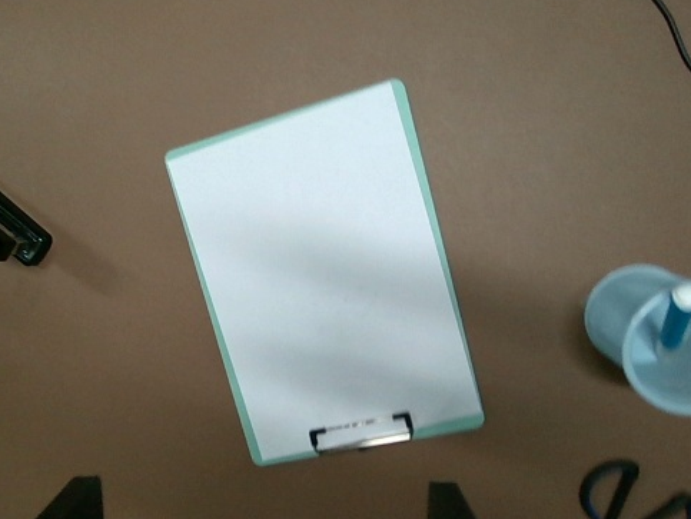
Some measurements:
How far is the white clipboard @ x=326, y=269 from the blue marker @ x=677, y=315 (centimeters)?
26.4
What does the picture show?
A clipboard with blank white paper on a brown surface, with a light blue cup, scissors and a black object around the edges.
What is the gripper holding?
Nothing
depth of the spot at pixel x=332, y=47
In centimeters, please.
47.7
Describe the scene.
A light green clipboard holding blank white paper lies at an angle on a plain brown surface, with its metal clip toward the bottom of the view. To the right is a light blue cup with a blue and white marker-like item in it, and the dark handles of a pair of scissors show at the lower right. A black object is partly visible at the left edge, a black cable at the top right, and two dark gripper fingers at the bottom.
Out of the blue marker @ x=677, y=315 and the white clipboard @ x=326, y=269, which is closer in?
blue marker
